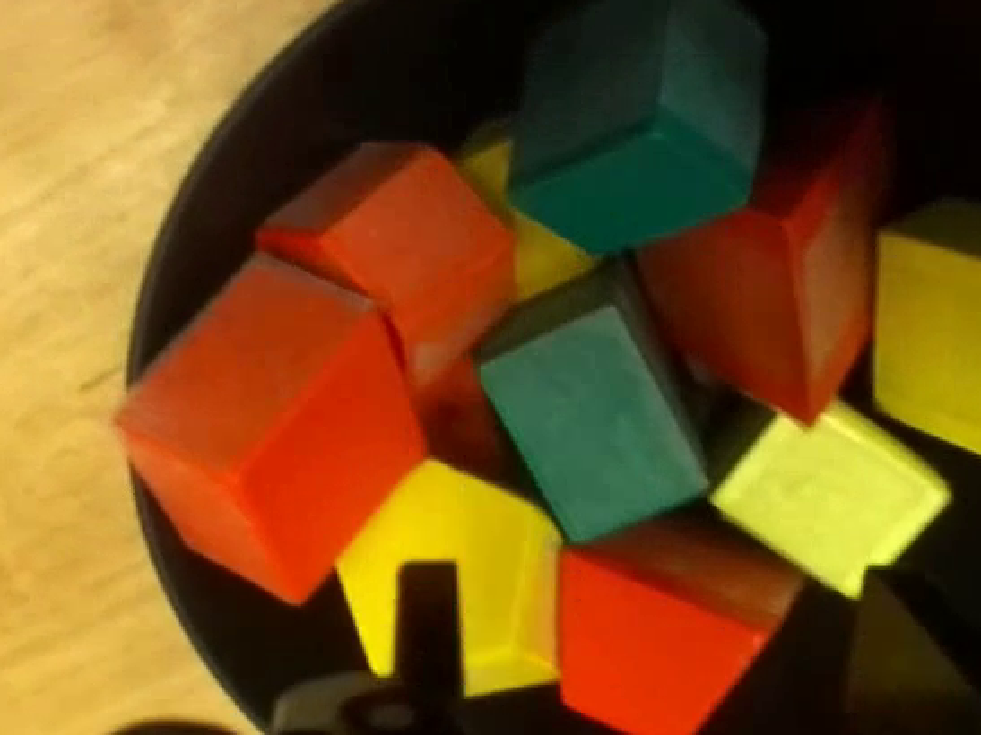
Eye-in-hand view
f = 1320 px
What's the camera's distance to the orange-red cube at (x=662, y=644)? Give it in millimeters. Its depth is about 239 mm.
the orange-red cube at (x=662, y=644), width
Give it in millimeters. Something like 39 mm.
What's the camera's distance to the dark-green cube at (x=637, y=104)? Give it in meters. Around 0.187 m.
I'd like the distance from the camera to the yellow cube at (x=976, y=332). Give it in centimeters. It's 21.5 cm away.
